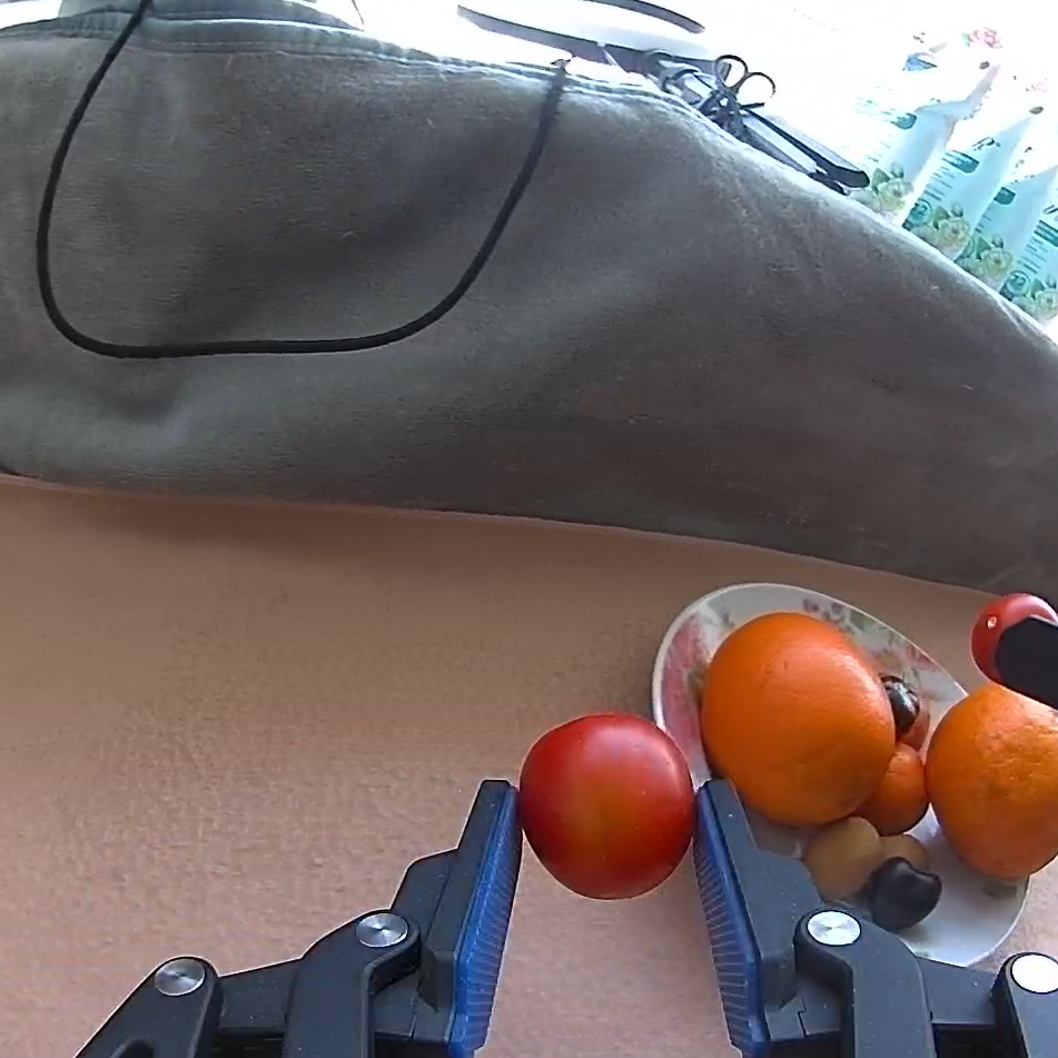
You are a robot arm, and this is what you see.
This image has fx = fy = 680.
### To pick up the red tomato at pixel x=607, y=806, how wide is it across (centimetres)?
2.9 cm

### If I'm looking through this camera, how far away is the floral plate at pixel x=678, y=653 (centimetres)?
24.4 cm

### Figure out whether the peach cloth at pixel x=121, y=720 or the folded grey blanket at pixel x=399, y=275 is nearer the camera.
The peach cloth

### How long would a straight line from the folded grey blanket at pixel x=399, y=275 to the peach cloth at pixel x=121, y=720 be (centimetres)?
17.0 cm

